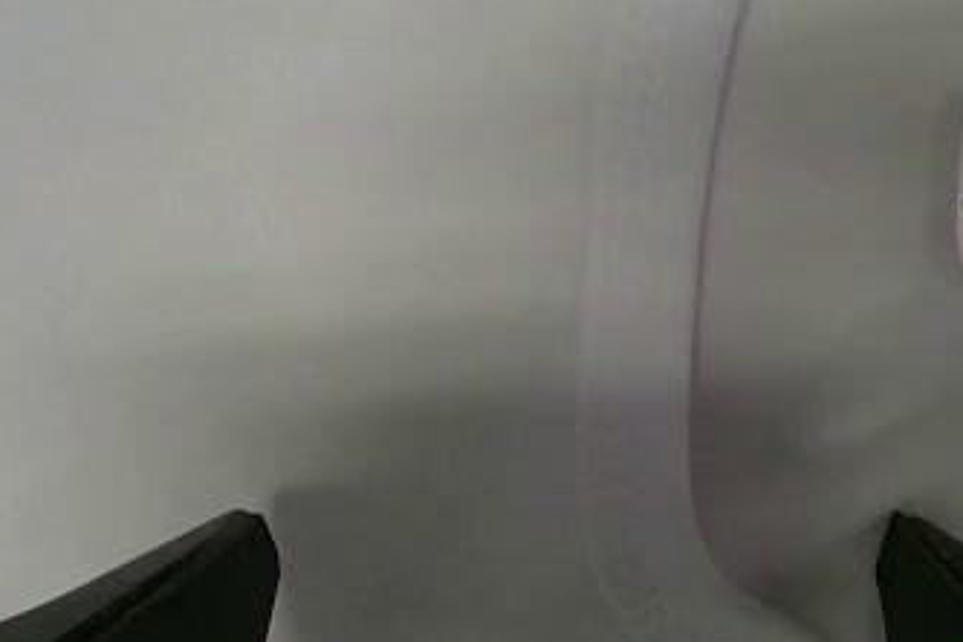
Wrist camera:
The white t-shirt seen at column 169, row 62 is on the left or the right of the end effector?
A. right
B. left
B
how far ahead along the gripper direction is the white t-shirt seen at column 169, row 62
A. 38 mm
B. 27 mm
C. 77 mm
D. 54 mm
A
